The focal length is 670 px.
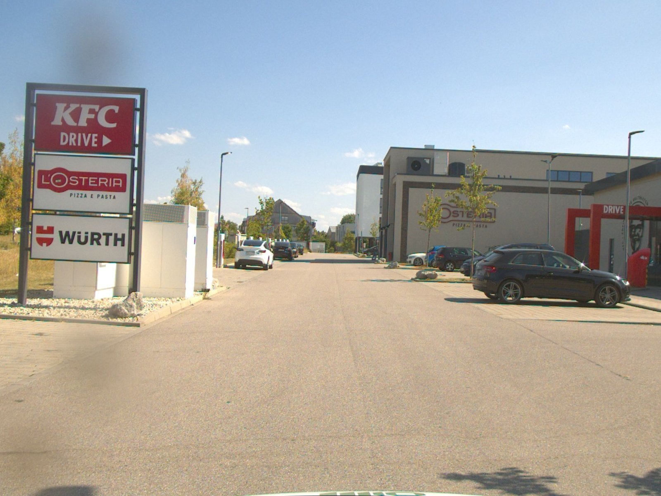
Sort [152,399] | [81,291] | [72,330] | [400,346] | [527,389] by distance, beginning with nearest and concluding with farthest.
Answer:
[152,399] → [527,389] → [400,346] → [72,330] → [81,291]

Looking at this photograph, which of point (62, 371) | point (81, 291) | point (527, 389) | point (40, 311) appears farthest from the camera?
point (81, 291)

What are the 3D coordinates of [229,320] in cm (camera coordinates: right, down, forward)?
(-199, 137, 1325)

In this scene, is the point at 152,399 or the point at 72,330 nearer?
the point at 152,399

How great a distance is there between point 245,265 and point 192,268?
79.3ft

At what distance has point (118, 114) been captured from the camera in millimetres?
13549

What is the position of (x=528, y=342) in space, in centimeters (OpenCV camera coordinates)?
(315, 142, 1056)

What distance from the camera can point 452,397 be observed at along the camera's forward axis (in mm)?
6858

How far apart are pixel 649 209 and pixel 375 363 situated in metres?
25.4

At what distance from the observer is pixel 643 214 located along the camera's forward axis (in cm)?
3003

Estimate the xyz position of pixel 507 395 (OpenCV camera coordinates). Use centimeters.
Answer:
(182, 144, 683)

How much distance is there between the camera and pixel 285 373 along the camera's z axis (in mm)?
7952

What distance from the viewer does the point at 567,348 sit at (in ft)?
32.7

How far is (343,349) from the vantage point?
9845 mm

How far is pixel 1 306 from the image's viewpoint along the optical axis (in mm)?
13203

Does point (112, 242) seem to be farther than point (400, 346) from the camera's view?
Yes

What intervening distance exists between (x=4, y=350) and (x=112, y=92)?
6033 mm

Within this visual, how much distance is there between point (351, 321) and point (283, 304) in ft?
12.6

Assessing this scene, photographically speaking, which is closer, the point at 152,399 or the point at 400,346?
the point at 152,399

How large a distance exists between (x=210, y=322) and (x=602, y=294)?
34.8 ft

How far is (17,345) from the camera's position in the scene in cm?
989

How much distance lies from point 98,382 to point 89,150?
7429mm

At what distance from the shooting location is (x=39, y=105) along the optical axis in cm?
1351
